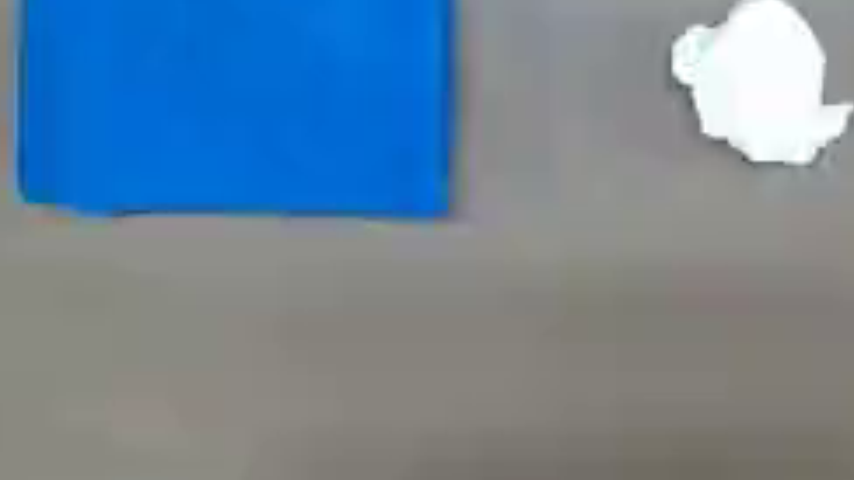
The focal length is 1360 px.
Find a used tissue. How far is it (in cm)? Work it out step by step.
Location: (761, 82)
Endpoints: (725, 19), (802, 165)
Size in the image = √((802 − 725)² + (165 − 19)²) = 165 px
Actual size ≈ 7.1 cm
Depth = focal length × actual size / size in the image = 1360 × 7.1 / 165 = 58.5 cm
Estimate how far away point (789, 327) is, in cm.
60.9
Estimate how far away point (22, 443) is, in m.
0.632
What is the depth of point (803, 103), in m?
0.586
